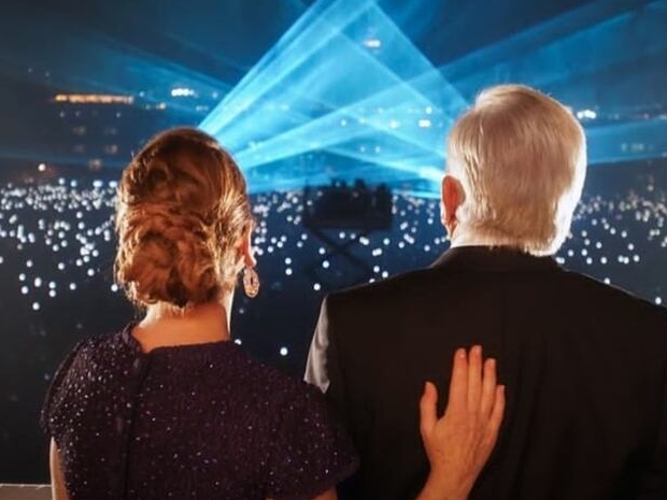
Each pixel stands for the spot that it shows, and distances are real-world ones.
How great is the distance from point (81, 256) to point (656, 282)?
6126 millimetres

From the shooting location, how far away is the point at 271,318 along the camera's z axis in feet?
23.0

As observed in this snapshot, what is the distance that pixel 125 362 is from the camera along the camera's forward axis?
0.87 metres

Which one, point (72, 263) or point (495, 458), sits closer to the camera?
point (495, 458)

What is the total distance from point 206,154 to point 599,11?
349 inches

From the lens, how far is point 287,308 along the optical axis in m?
7.52

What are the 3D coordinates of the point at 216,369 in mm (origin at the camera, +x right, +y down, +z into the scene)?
(-114, 117, 851)

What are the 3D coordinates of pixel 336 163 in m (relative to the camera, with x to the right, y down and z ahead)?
(0.03, -1.11, 11.05)

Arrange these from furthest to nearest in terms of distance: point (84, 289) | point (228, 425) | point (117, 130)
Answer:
point (117, 130)
point (84, 289)
point (228, 425)

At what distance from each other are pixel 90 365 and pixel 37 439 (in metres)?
3.60

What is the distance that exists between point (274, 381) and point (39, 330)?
6.12m

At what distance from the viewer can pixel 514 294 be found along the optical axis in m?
0.96

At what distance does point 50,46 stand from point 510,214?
9241 millimetres

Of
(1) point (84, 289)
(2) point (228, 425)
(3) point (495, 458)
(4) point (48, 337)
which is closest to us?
(2) point (228, 425)

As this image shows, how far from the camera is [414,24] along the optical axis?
8.77 metres

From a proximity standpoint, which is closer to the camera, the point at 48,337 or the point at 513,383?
the point at 513,383

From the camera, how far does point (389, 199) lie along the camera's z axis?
1069 centimetres

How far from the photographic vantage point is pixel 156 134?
862 millimetres

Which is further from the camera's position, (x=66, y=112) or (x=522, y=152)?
(x=66, y=112)

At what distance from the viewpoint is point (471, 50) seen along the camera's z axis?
918 centimetres

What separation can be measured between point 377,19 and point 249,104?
2061 millimetres

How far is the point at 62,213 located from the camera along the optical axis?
12304 millimetres

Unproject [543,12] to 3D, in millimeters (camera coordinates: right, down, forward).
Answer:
(2216, -2505, 9005)
